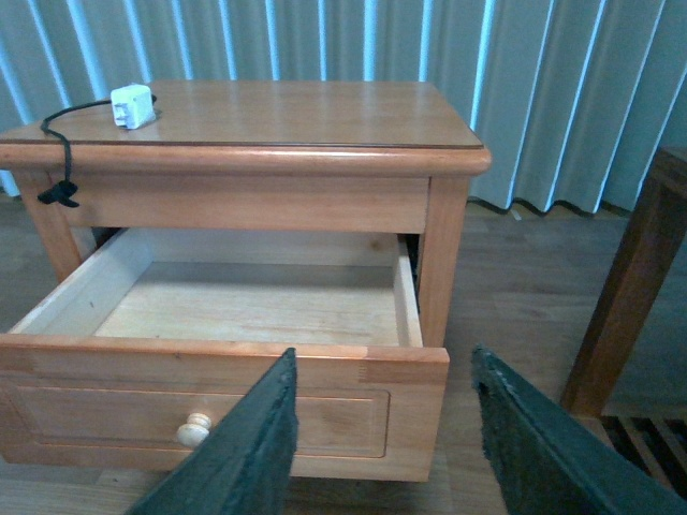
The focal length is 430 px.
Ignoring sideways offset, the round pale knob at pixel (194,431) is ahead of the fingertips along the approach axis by 5.1 inches.
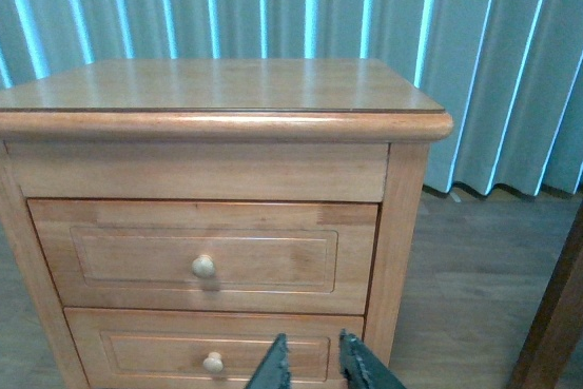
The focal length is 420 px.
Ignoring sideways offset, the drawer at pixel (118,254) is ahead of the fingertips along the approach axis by 13.0 inches.
